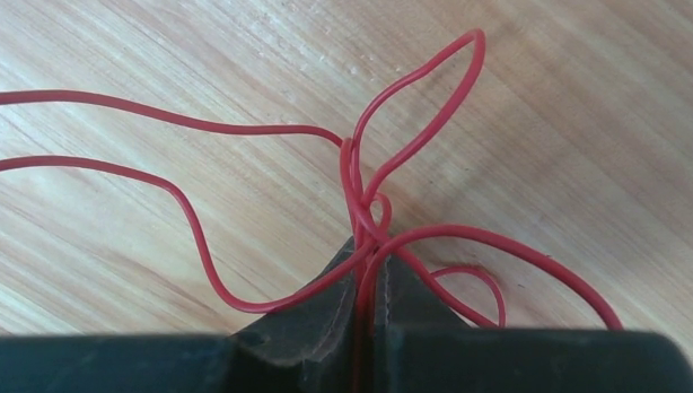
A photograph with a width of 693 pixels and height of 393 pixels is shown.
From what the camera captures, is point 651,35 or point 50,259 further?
point 50,259

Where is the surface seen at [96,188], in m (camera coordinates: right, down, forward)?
(-0.085, -0.003, 0.173)

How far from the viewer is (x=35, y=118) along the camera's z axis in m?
0.16

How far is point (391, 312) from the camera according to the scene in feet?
0.29

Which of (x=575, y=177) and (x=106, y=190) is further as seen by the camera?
(x=106, y=190)

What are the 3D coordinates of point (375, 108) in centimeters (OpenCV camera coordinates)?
(0.8, -2.3, 12.8)

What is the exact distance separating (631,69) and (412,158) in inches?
2.28

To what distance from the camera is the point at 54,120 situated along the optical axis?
0.16 meters

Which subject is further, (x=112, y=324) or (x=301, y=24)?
(x=112, y=324)

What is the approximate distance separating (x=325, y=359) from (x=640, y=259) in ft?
0.35

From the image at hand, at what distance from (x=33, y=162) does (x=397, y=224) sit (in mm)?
128

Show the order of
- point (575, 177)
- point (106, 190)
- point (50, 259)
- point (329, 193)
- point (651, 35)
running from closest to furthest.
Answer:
1. point (651, 35)
2. point (575, 177)
3. point (329, 193)
4. point (106, 190)
5. point (50, 259)

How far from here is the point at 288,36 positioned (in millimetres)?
125

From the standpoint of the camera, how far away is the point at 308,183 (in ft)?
0.48

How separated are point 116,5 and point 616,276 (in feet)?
0.52

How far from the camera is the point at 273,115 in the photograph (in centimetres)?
13.8

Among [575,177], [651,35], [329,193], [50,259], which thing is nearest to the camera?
[651,35]

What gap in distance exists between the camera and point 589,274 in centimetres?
13.5

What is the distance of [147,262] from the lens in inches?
7.33

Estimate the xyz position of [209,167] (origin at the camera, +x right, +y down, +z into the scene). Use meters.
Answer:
(-0.042, -0.009, 0.155)

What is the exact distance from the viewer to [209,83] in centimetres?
13.9

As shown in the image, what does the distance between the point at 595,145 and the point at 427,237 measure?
52mm

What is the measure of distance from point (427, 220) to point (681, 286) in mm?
74
